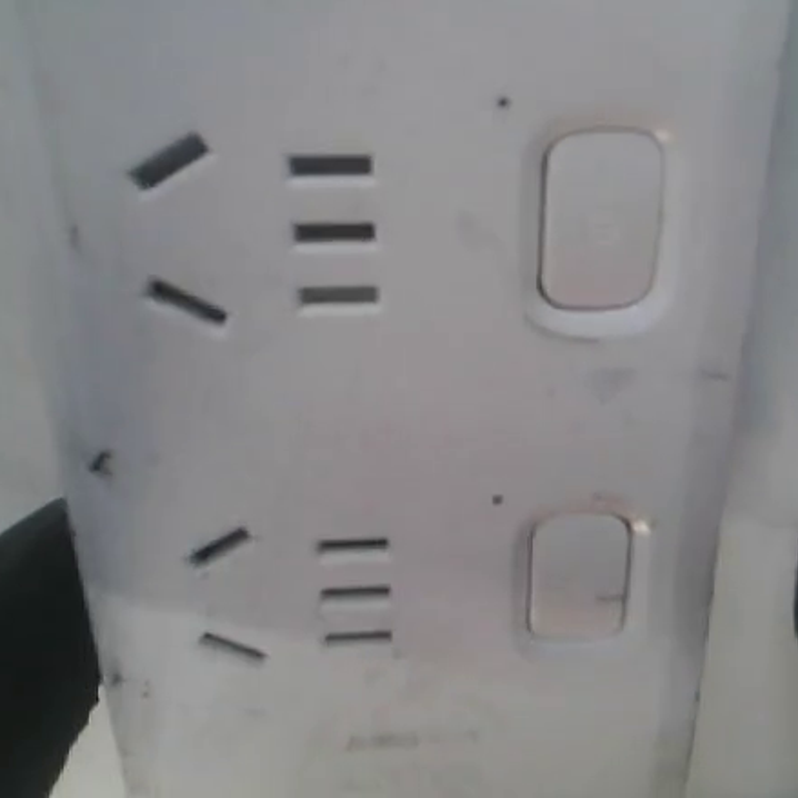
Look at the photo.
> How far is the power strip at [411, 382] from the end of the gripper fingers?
approximately 1.7 inches
